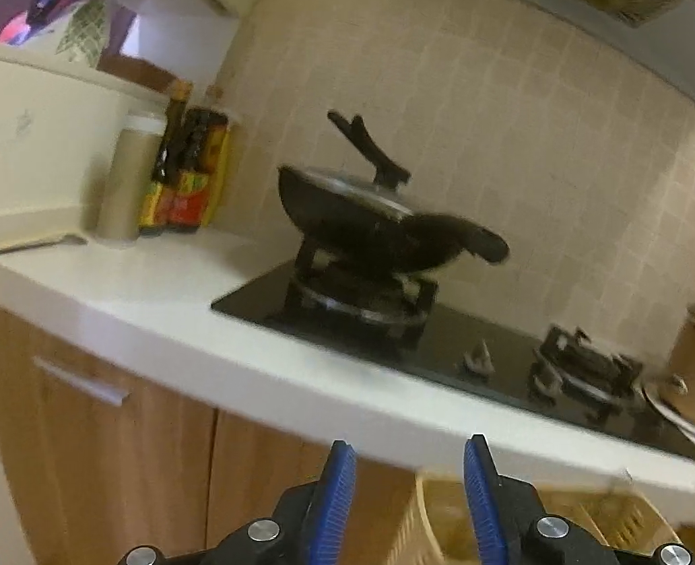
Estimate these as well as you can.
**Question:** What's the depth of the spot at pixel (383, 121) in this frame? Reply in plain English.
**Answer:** Around 34.3 inches.

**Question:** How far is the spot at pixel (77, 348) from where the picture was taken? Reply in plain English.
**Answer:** It's 14.9 inches away.

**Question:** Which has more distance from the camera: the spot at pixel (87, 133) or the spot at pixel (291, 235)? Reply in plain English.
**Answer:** Probably the spot at pixel (291, 235).

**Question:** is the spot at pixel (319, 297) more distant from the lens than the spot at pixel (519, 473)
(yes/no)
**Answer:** yes

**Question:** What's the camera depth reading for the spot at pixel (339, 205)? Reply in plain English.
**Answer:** That's 20.2 inches.

